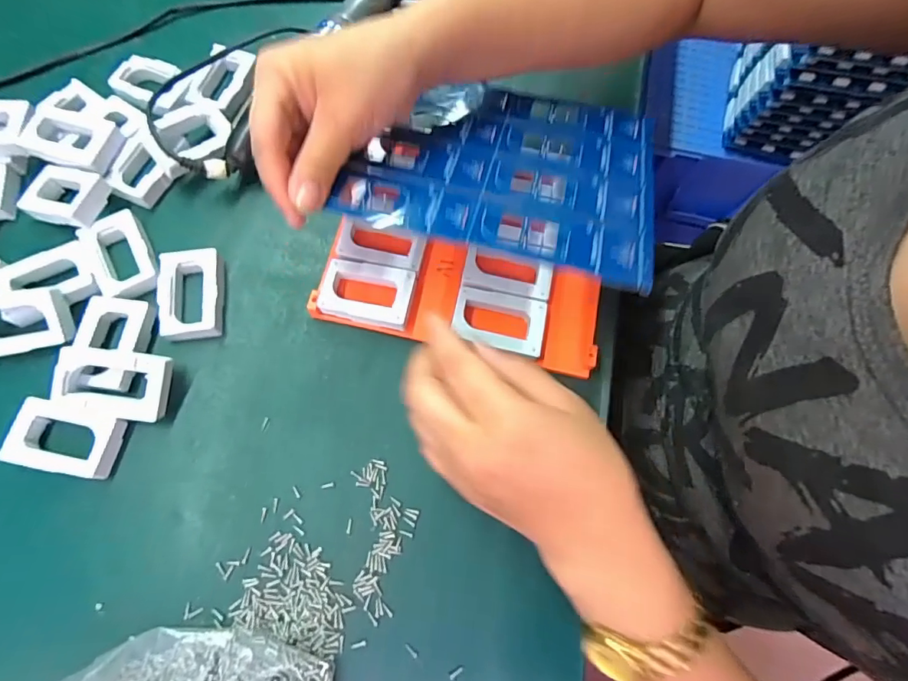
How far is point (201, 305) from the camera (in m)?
0.319
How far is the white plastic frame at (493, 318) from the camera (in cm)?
31.6
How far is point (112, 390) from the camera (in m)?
0.287
